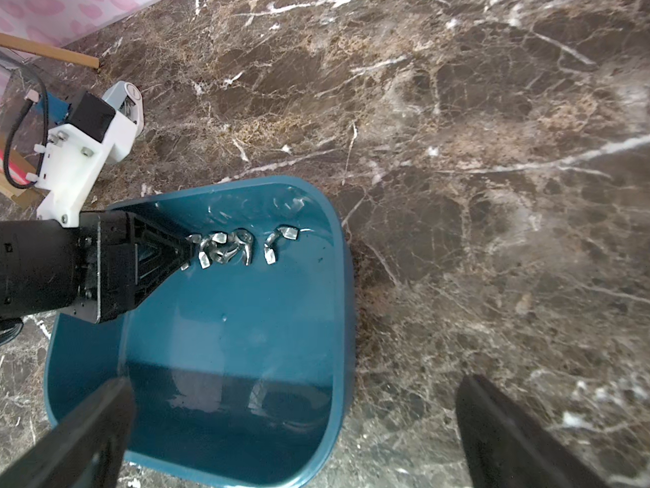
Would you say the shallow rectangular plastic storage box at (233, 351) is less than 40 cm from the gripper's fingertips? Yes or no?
Yes
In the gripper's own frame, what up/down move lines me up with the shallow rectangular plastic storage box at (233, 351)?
Down 12.8 cm
